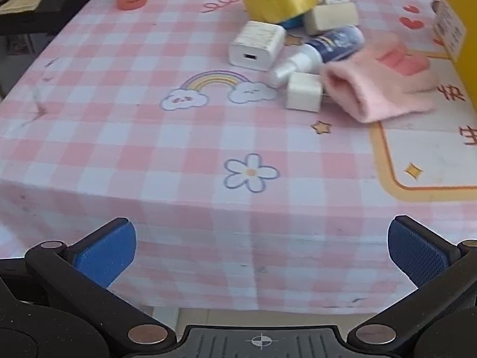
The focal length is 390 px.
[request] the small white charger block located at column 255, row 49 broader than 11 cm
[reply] No
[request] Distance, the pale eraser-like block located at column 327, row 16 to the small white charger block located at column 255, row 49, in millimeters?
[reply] 94 mm
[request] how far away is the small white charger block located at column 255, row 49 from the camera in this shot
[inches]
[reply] 14.6 in
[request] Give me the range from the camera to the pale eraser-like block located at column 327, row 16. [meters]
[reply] 0.404 m
